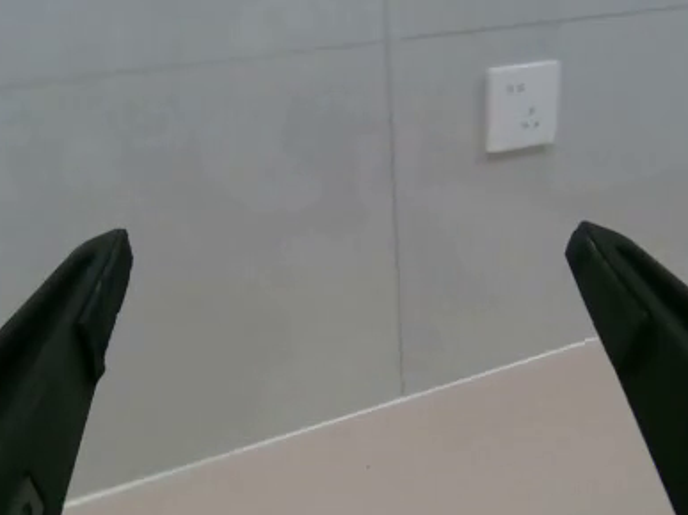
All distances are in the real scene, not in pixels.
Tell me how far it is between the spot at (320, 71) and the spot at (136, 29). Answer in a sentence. As the crow flies, the spot at (320, 71) to the spot at (136, 29) is 15 centimeters.
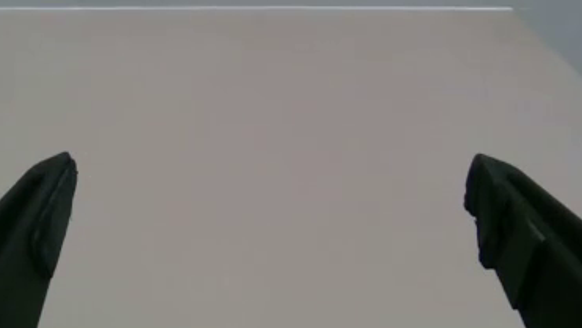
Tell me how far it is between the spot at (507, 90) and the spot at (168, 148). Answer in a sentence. As the crow flies, the spot at (507, 90) to the spot at (168, 148) is 37 centimeters.
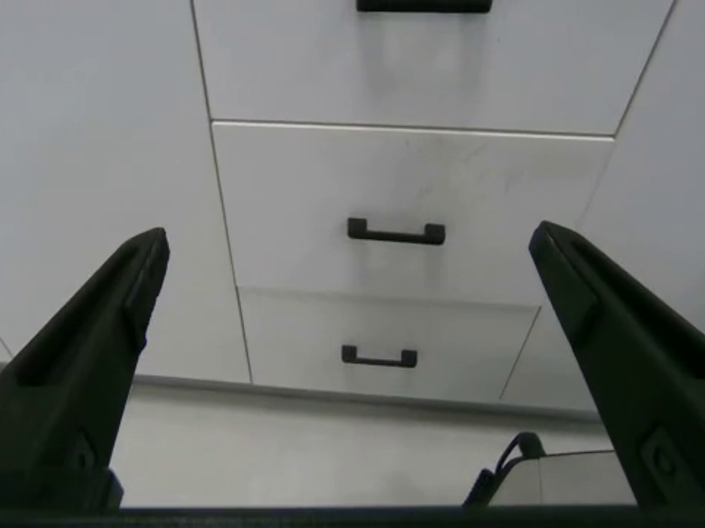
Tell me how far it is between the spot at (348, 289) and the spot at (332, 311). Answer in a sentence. As the crow flies, the spot at (348, 289) to the spot at (332, 311) is 5 centimeters.
